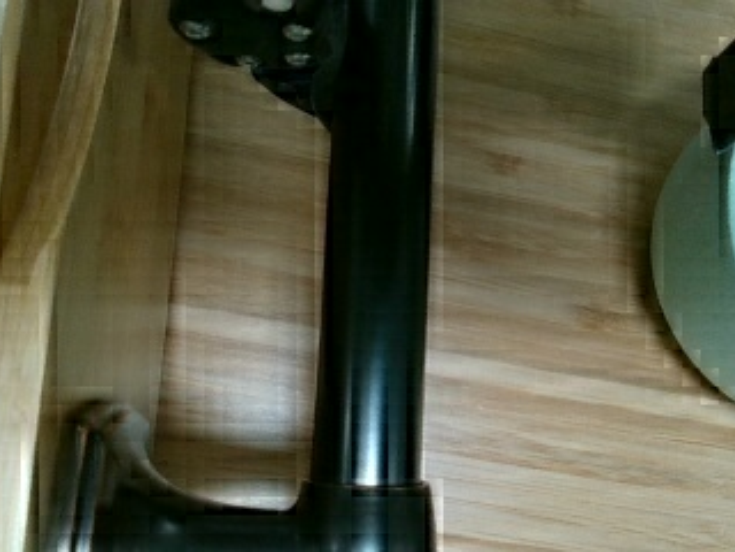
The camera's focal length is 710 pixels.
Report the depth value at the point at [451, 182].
22.1 cm
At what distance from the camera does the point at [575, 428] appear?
21.4 cm
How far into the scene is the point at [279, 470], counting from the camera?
20.2 cm
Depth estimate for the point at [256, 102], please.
21.7 cm
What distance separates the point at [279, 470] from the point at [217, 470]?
1.7 cm
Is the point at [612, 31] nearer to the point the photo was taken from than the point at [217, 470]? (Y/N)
N
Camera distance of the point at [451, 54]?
22.8 cm
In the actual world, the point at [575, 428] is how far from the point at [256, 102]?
13.9 cm
